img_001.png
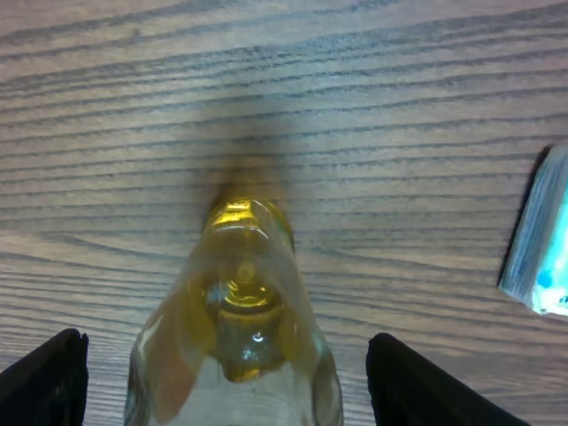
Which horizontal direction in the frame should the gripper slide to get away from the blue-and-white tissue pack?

left

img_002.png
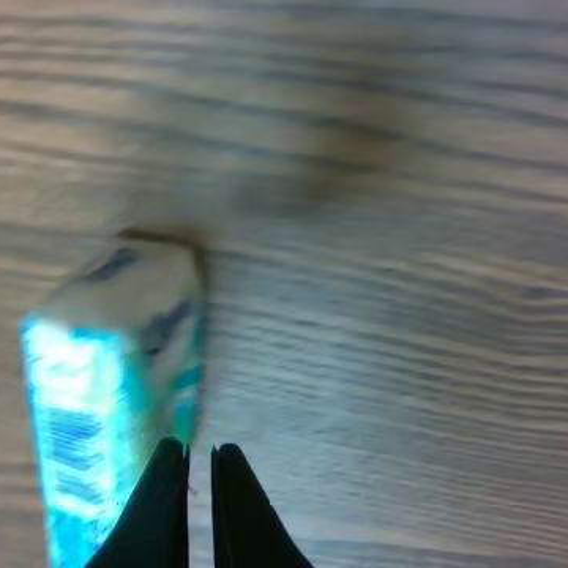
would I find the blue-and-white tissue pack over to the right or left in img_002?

left

